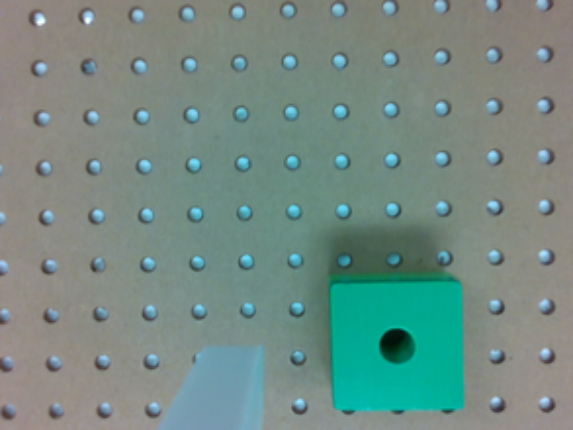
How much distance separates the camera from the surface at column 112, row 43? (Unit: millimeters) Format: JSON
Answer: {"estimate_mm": 304}
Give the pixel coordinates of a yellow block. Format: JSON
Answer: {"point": null}
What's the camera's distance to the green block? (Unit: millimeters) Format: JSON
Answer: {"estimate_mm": 300}
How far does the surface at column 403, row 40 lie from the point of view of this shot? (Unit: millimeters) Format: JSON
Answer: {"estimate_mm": 299}
